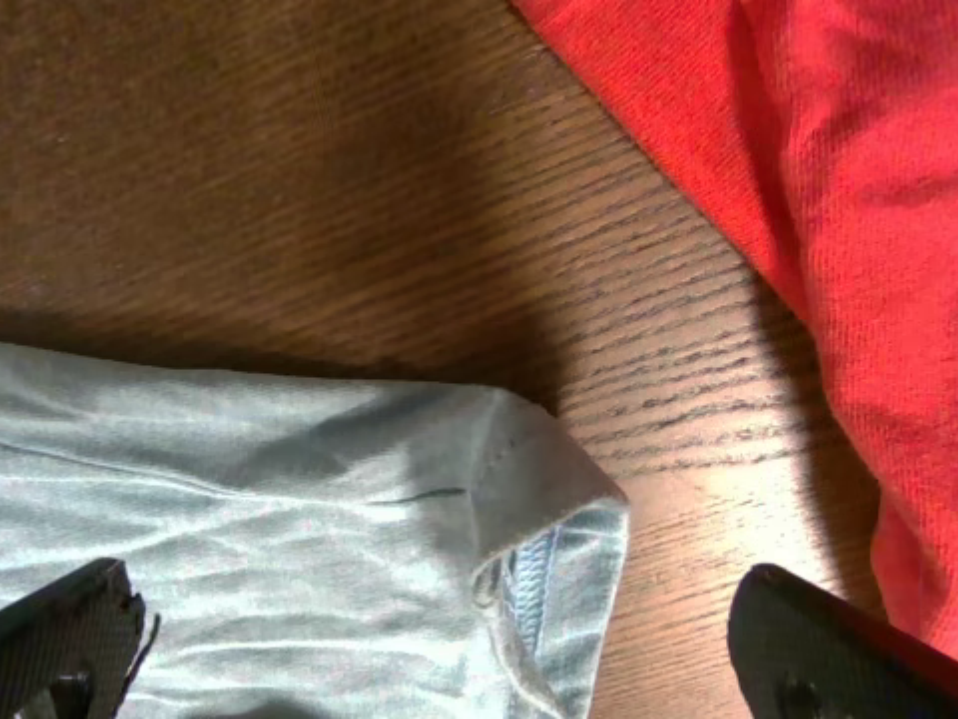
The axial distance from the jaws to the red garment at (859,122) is 2.9 cm.
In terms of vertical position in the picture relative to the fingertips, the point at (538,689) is further down.
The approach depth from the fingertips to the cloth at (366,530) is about 3.8 cm.
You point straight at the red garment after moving 6.2 cm right and 6.3 cm up.
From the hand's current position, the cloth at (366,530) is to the left.
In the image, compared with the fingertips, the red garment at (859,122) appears higher.
